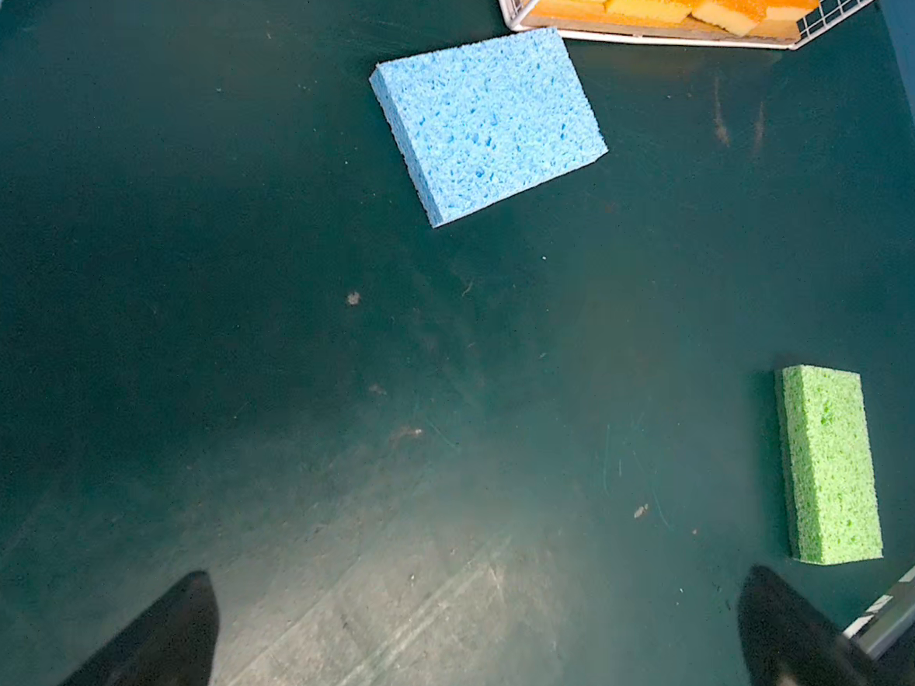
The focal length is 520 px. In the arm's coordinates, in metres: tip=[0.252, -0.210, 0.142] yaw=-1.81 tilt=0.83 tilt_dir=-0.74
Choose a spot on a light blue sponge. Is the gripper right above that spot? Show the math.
Light blue sponge: at (489, 116)
Spot straight below the gripper: (317, 498)
Offset right in the picture ≈ 0.068 m
Offset up in the picture ≈ 0.164 m
Picture right, in the arm's axes = (cos(yaw), sin(yaw)) = (cos(-1.81), sin(-1.81)) = (-0.237, -0.972)
Picture up, in the arm's axes = (-sin(yaw), cos(yaw)) = (0.972, -0.237)
Move = offset right × picture right + offset up × picture up = 0.068 × (-0.237, -0.972) + 0.164 × (0.972, -0.237) = (0.143, -0.105) m
New position = tip + move = (0.252, -0.210) + (0.143, -0.105) = (0.395, -0.315) m
Distance to move = √(0.143² + (-0.105)²) = 0.177 m
Lined up (within 0.02 m)? 0.177 ≥ 0.02, so no
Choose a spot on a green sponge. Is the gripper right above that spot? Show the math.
Green sponge: at (826, 440)
Spot straight below the gripper: (317, 498)
Offset right in the picture ≈ 0.313 m
Offset up in the picture ≈ 0.016 m
Picture right, in the arm's axes = (cos(yaw), sin(yaw)) = (cos(-1.81), sin(-1.81)) = (-0.237, -0.972)
Picture up, in the arm's axes = (-sin(yaw), cos(yaw)) = (0.972, -0.237)
Move = offset right × picture right + offset up × picture up = 0.313 × (-0.237, -0.972) + 0.016 × (0.972, -0.237) = (-0.059, -0.308) m
New position = tip + move = (0.252, -0.210) + (-0.059, -0.308) = (0.193, -0.518) m
Distance to move = √((-0.059)² + (-0.308)²) = 0.314 m
Lined up (within 0.02 m)? 0.314 ≥ 0.02, so no
